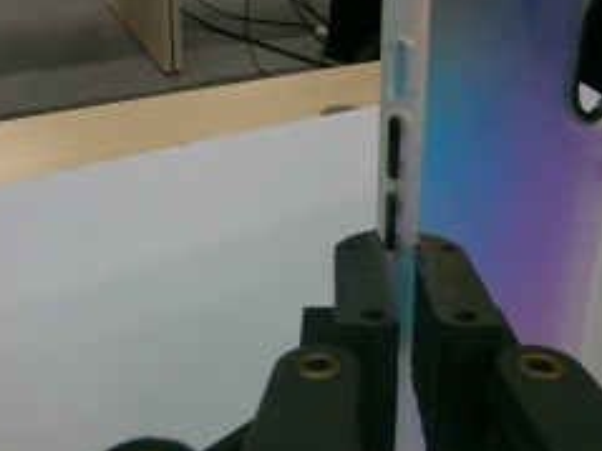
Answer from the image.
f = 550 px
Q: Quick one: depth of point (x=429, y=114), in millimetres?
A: 143 millimetres
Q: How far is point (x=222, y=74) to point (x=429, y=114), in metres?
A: 1.711 metres
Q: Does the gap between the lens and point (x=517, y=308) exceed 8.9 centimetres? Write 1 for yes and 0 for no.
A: 1
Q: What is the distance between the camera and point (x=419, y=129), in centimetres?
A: 10.7 centimetres
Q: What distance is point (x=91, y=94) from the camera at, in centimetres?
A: 164.8 centimetres
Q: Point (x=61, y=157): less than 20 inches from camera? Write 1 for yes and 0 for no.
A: 1
